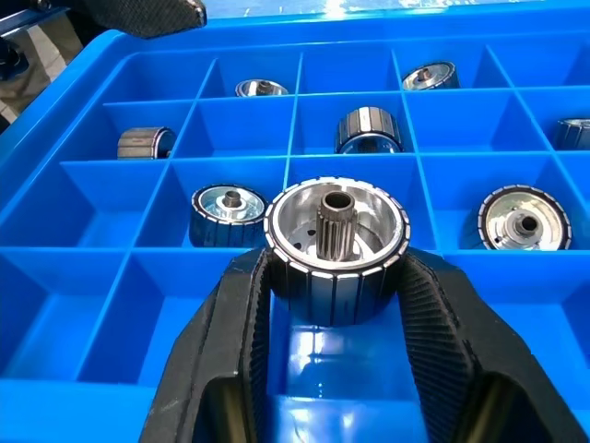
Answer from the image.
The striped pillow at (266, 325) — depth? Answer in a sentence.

I can't spot any striped pillow.

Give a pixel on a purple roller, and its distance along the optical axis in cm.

I can't see the purple roller here.

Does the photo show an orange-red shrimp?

nope

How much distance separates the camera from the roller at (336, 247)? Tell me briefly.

About 8.9 cm.

